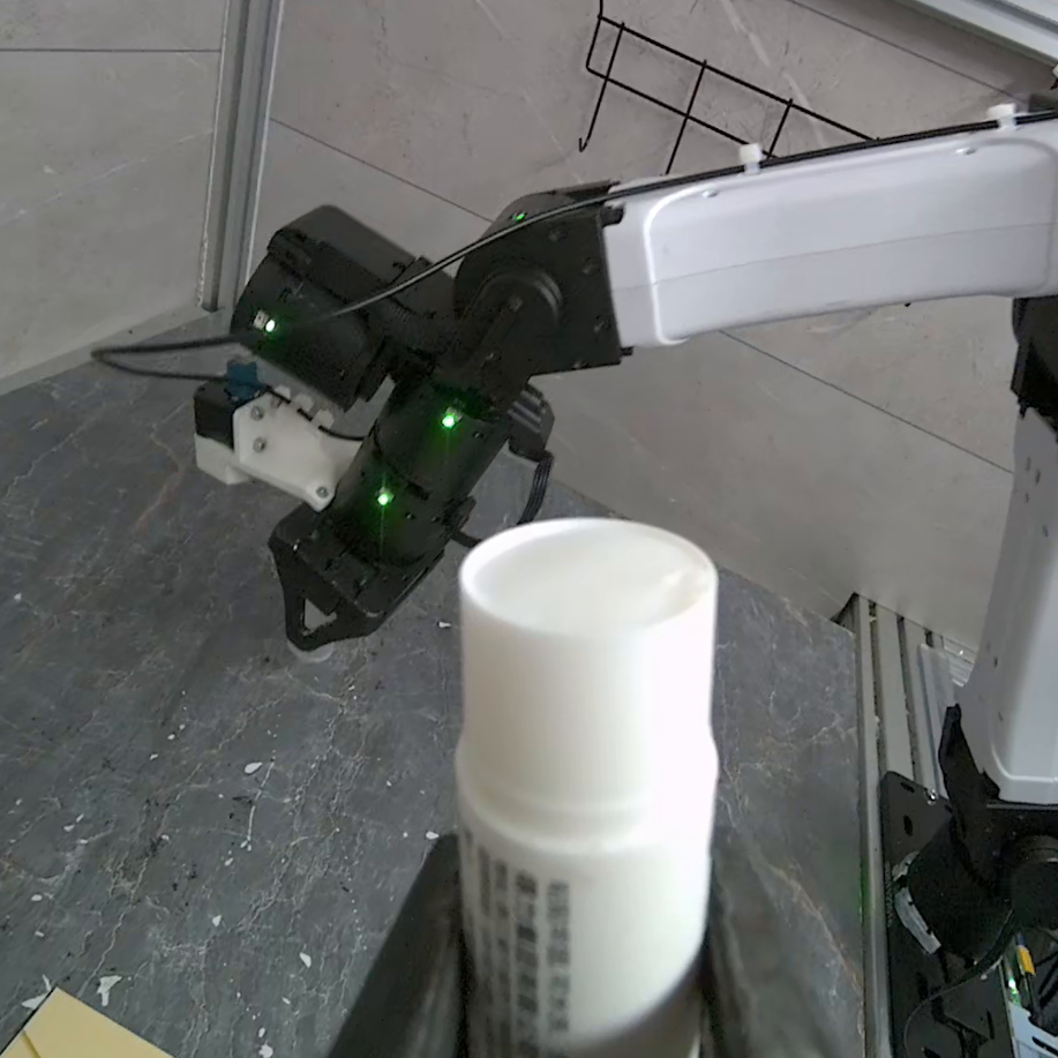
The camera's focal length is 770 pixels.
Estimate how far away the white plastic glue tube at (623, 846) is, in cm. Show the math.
True span ≈ 2.2 cm
Endpoints: (462, 846), (710, 846)
Span in pixels = 710 − 462 = 248 px
Depth = focal length × true span / span in pixels = 770 × 2.2 / 248 = 6.8 cm
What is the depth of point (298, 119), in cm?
75.6
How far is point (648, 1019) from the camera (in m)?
0.070
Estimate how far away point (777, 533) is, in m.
0.779
